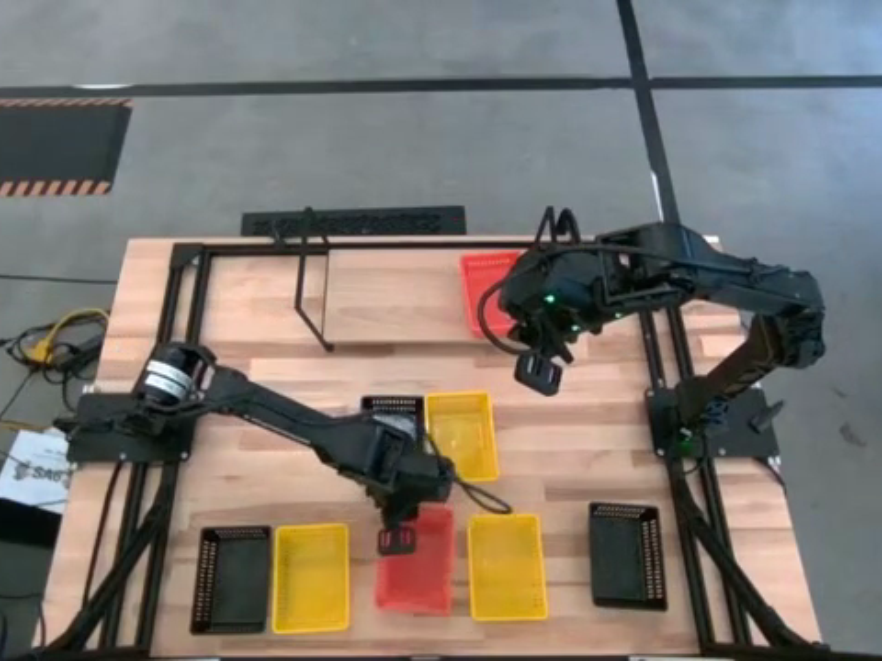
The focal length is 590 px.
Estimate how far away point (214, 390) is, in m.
0.67
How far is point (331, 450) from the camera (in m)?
0.71
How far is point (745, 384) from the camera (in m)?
0.80
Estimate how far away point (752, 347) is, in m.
0.73
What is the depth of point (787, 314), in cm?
61.6
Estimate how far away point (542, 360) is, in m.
0.66
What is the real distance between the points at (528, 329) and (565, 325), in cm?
5.9
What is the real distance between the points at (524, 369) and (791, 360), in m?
0.31
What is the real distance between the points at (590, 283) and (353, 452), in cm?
35.1
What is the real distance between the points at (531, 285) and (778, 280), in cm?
25.6
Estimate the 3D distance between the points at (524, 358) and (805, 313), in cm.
29.0
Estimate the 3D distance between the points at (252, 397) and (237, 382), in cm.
2.4
